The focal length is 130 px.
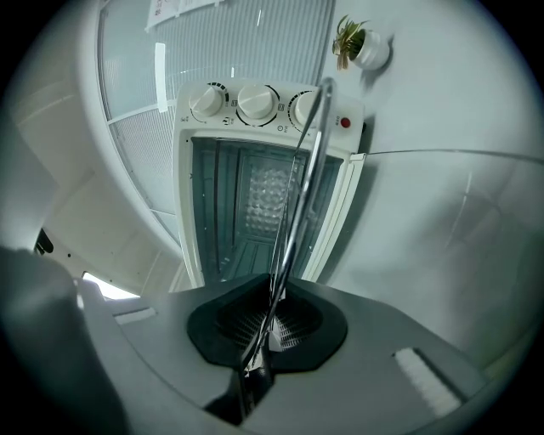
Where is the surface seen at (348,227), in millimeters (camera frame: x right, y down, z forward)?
(110, 21, 173)

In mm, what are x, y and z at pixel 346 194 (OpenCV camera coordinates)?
(90, -23, 144)

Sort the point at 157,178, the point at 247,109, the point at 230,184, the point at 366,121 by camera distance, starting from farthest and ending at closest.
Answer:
the point at 157,178
the point at 230,184
the point at 366,121
the point at 247,109

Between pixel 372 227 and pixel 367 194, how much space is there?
43 mm

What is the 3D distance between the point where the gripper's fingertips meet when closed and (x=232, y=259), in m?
0.300

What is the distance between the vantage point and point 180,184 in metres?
0.161

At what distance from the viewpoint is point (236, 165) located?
0.339 meters

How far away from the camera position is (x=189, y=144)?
147mm

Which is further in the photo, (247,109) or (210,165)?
(210,165)

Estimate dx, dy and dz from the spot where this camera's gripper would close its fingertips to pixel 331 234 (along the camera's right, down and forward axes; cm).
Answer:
(8.8, -2.3, 6.1)

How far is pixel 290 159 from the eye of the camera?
36.2cm

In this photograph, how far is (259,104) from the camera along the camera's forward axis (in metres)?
0.108

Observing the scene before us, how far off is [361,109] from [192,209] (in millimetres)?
279

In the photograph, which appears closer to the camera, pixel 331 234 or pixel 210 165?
pixel 331 234

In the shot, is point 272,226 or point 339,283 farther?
point 272,226

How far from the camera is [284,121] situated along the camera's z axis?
0.414 feet

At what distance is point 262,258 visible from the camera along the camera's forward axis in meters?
0.397

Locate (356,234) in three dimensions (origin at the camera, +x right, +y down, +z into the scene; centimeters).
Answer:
(11.1, 2.8, 15.2)

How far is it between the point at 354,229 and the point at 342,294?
0.118m

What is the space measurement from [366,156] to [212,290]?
8.75 inches

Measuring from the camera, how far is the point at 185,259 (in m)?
0.215

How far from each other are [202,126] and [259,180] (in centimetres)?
27.3

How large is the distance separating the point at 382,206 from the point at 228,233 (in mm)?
387

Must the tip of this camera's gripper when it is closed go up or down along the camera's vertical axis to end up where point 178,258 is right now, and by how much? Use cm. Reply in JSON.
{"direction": "down", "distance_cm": 103.8}

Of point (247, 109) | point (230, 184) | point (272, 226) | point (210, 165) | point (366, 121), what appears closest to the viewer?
point (247, 109)

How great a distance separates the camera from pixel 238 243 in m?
0.450

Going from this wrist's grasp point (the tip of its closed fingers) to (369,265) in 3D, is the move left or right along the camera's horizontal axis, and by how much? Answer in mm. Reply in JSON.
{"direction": "right", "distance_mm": 115}
